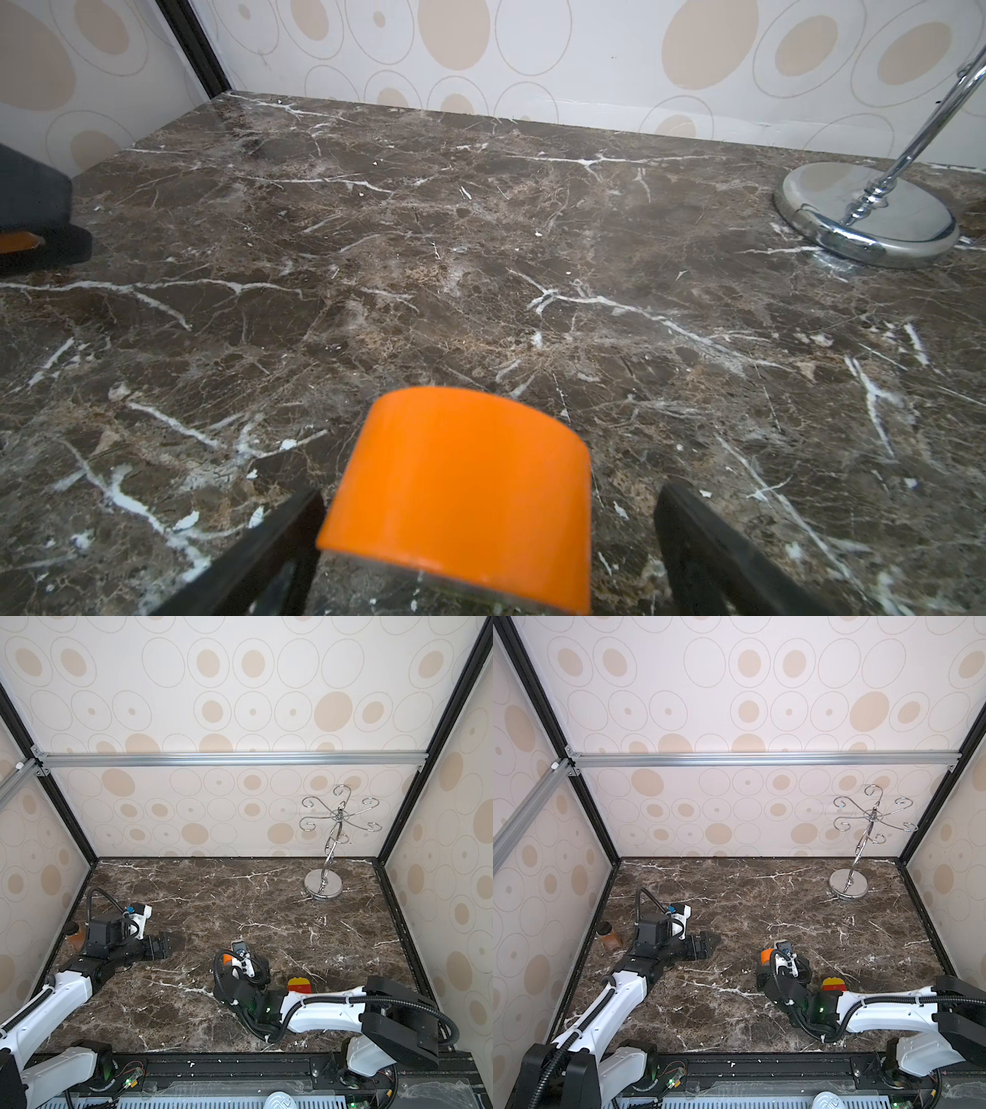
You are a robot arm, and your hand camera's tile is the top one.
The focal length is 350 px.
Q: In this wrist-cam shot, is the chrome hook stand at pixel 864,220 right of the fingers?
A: yes
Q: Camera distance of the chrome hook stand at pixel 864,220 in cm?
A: 32.7 cm
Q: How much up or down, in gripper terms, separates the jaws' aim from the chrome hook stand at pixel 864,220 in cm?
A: 1.0 cm up
